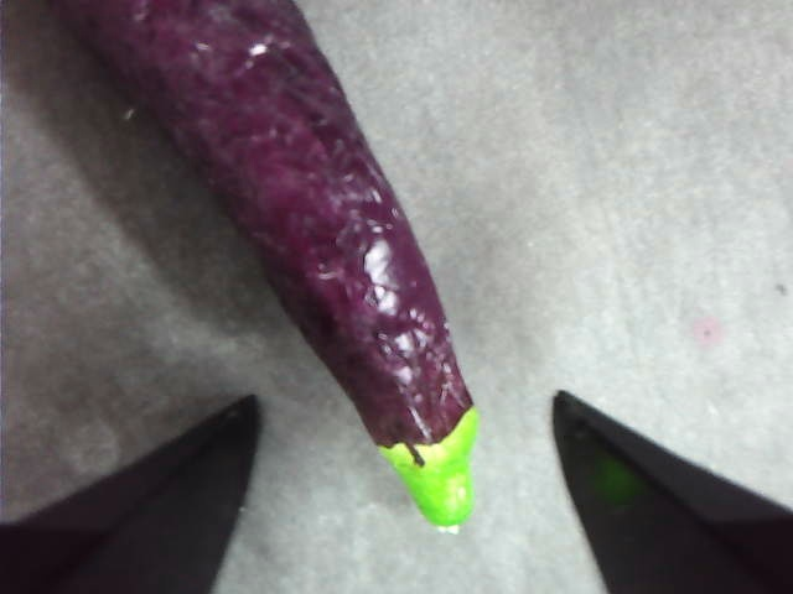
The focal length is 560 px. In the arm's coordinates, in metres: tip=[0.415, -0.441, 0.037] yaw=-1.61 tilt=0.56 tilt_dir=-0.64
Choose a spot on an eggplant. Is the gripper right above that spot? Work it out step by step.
Eggplant: at (311, 222)
Where the gripper would land: (405, 411)
Offset right in the picture ≈ -0.026 m
Offset up in the picture ≈ 0.039 m
Picture right, in the arm's axes = (cos(yaw), sin(yaw)) = (cos(-1.61), sin(-1.61)) = (-0.039, -0.999)
Picture up, in the arm's axes = (-sin(yaw), cos(yaw)) = (0.999, -0.039)
Move = offset right · picture right + offset up · picture up = -0.026 · (-0.039, -0.999) + 0.039 · (0.999, -0.039) = (0.040, 0.024) m
New position = tip + move = (0.415, -0.441) + (0.040, 0.024) = (0.455, -0.417) m
Length of the move = √(0.040² + 0.024²) = 0.047 m
Lined up (within 0.02 m)? 0.047 ≥ 0.02, so no
